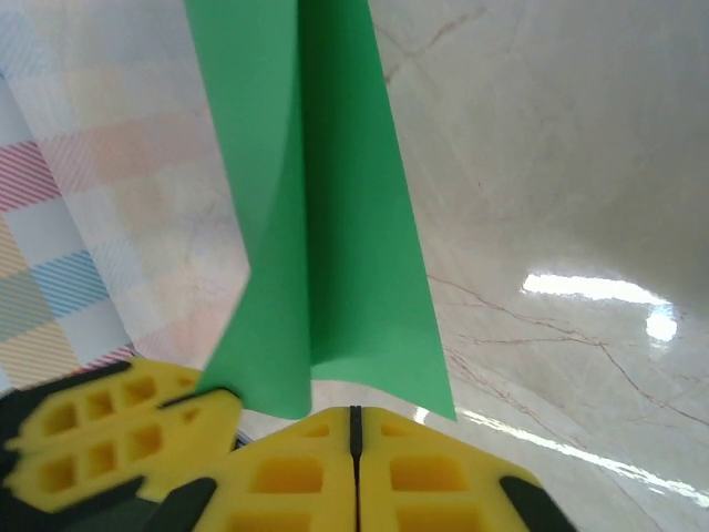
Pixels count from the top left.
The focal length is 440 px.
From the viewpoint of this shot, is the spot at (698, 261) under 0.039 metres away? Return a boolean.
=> false
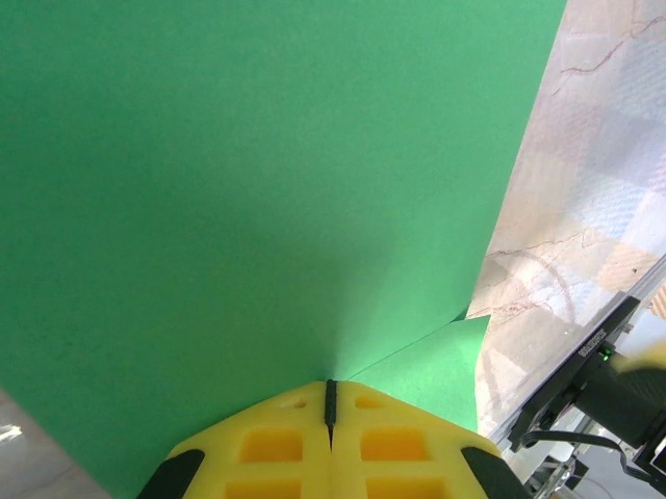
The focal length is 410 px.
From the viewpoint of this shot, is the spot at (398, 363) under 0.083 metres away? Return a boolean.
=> false
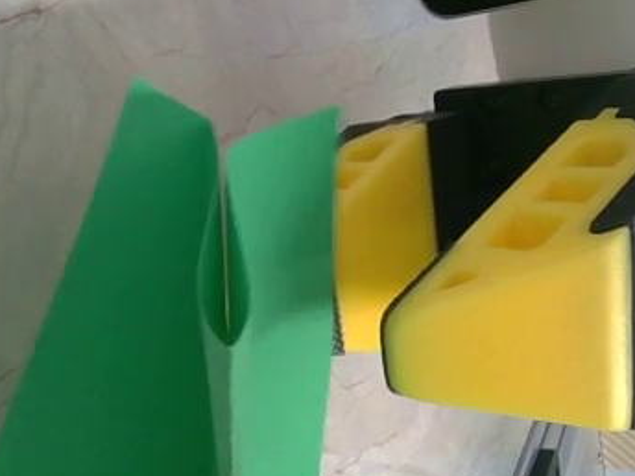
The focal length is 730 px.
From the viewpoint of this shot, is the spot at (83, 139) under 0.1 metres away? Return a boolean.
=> false
